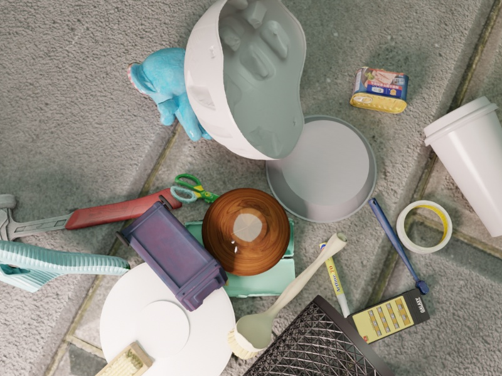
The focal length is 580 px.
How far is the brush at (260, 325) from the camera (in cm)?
92.7
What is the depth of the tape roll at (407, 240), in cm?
101.1
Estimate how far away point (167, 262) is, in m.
0.848
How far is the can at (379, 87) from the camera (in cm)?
104.7
